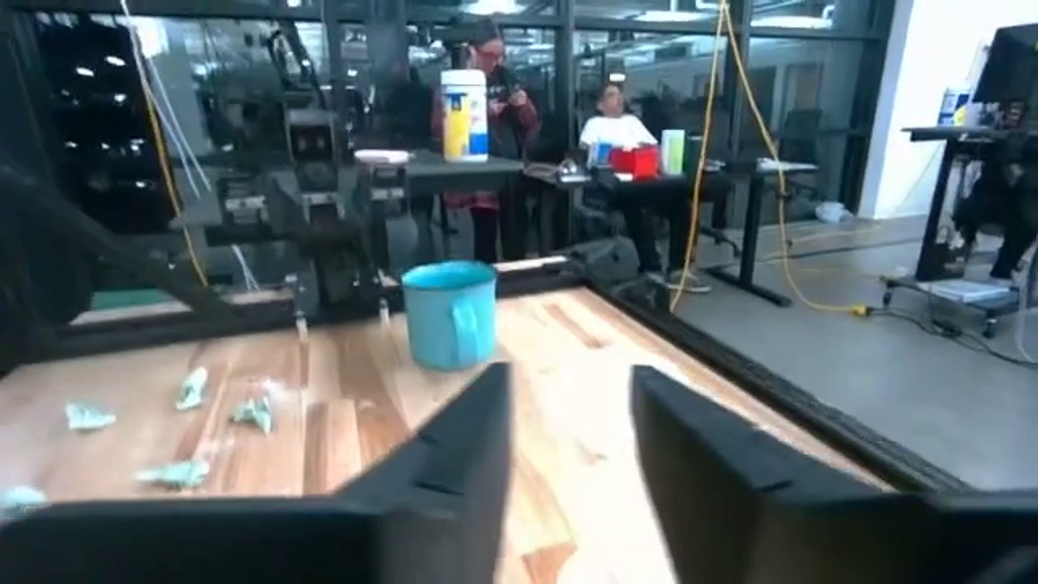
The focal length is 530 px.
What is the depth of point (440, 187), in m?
1.263
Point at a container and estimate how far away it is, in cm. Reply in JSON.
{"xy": [463, 81], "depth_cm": 128.2}
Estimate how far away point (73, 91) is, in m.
3.173
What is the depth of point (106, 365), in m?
0.604
